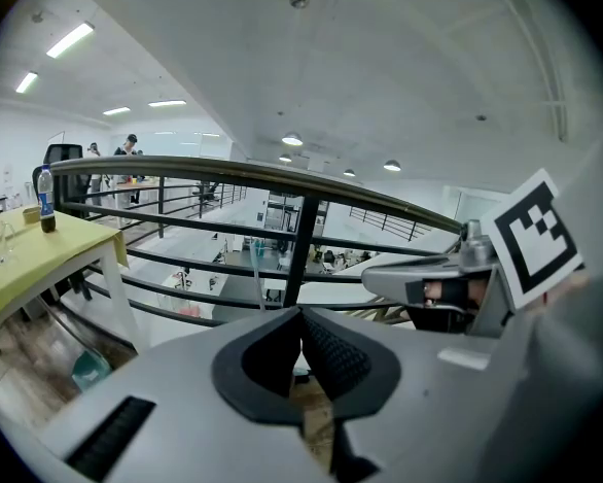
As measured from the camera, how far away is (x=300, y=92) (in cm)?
258.4

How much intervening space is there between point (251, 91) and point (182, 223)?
11.170 feet

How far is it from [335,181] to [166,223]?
0.677m

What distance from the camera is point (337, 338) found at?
74 millimetres

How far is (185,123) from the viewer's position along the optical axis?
10.640ft

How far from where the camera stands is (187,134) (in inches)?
134.59

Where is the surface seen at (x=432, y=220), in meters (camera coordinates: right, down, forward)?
(0.702, -0.101, 0.693)

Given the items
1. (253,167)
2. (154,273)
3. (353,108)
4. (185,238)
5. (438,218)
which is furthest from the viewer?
(353,108)

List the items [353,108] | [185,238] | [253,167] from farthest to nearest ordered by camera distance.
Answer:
[353,108], [185,238], [253,167]

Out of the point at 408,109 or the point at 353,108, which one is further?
the point at 353,108

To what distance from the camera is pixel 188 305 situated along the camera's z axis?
344.6cm

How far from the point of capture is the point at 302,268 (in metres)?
0.650

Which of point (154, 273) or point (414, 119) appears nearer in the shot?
point (154, 273)

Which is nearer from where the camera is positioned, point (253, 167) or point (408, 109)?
point (253, 167)

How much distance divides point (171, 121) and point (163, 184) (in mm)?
3985

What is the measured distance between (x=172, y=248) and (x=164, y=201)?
2.068 feet

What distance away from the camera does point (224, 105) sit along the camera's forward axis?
2.105 meters

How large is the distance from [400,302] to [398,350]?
3.18 inches

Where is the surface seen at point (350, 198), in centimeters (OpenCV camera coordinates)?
(18.8, -16.4, 56.9)

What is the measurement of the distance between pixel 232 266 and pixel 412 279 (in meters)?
0.633

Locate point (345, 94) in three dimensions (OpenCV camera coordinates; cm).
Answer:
(98.3, -316.2, 250.5)

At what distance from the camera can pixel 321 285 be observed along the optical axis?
8.013ft

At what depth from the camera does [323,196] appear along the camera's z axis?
0.552m
